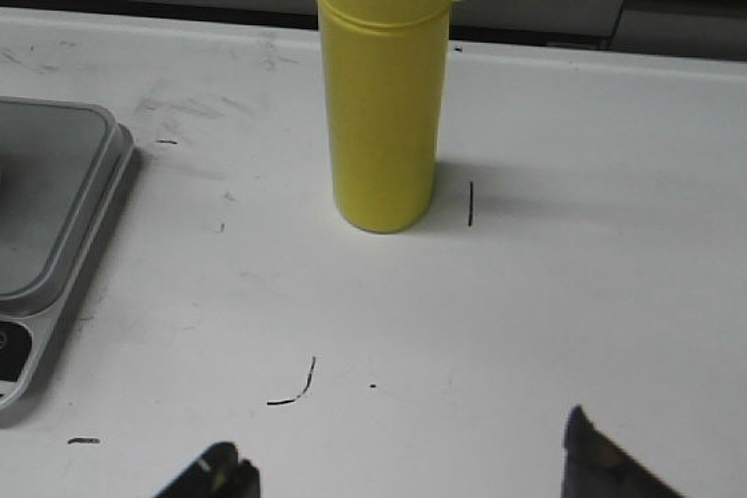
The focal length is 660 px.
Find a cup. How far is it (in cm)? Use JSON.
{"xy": [385, 47], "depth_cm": 28.6}
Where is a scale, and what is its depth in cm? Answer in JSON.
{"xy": [40, 234], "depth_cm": 35.7}
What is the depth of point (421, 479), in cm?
32.8
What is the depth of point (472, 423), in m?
0.344
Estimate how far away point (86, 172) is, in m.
0.381
